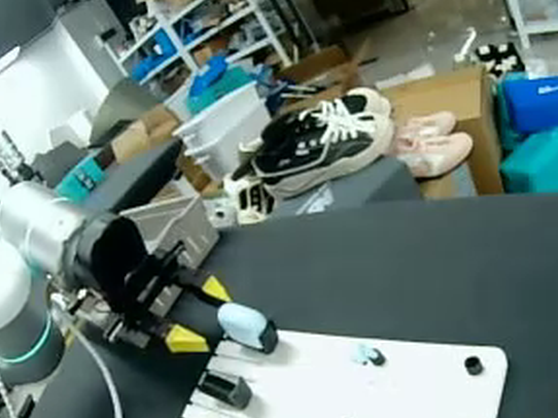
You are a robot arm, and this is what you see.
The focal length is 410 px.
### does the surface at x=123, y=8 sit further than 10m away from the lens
no

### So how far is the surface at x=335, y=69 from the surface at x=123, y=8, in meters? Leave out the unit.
3.51

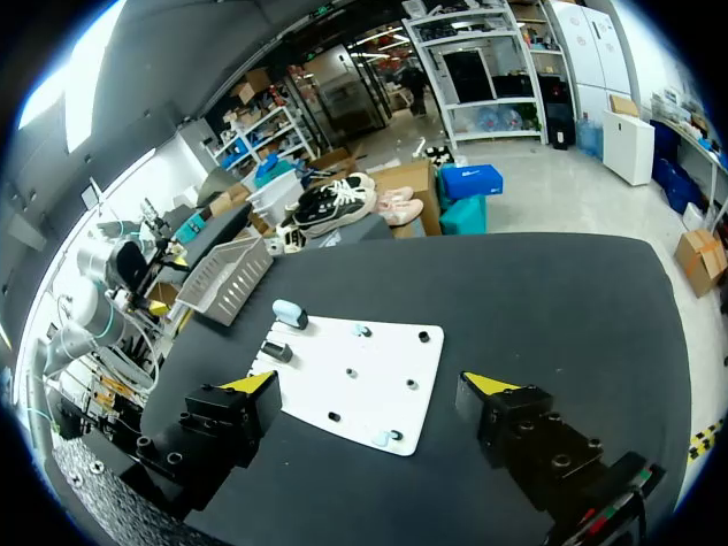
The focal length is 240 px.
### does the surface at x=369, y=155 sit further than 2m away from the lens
yes

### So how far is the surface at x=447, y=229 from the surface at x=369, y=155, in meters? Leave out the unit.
2.66

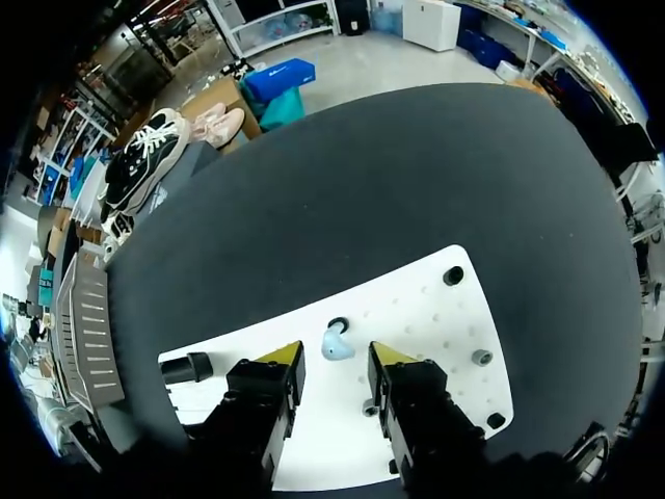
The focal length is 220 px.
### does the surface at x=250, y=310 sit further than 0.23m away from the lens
no

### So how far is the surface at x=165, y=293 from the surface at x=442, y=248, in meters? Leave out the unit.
0.26

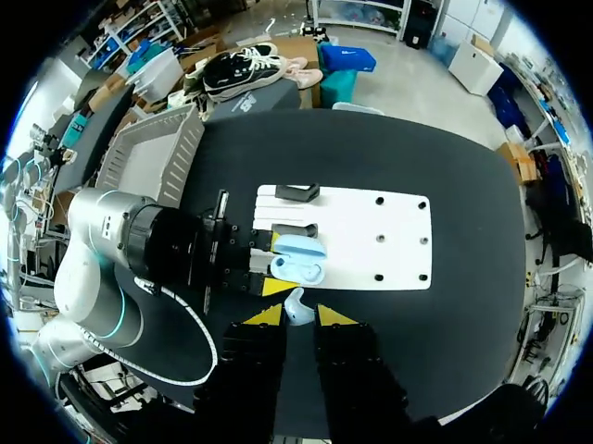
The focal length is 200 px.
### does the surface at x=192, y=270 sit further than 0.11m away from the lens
yes

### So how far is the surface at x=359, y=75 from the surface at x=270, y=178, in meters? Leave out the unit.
1.70

